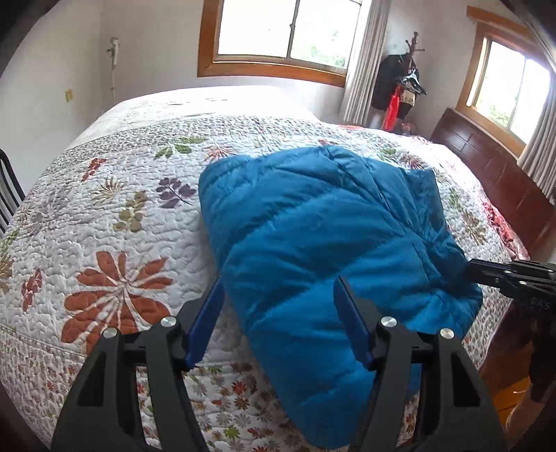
Find the quilted floral bed and give the pixel.
Answer: 115,222
Any can in view? Answer yes or no.
Answer: No
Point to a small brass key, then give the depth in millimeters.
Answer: Not in the image
